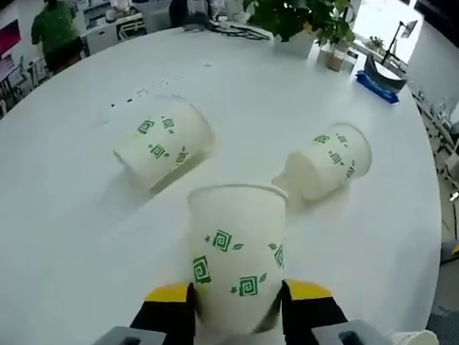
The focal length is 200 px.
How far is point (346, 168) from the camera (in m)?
0.176
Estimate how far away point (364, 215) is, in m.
0.205
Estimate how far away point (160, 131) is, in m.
0.163
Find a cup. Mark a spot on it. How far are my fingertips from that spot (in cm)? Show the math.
Where the fingertips would meet: pixel (231, 268), depth ≈ 12.4 cm
Cup: pixel (235, 252), depth ≈ 9.5 cm
Forward = object depth - fingertip depth = 9.5 - 12.4 = -2.9 cm
Right of the fingertips ≈ 0.3 cm
Down from the fingertips ≈ -2.0 cm
Straight-line distance = √(forward² + right² + down²) = √((-2.9)² + 0.3² + (-2.0)²) = 3.5 cm
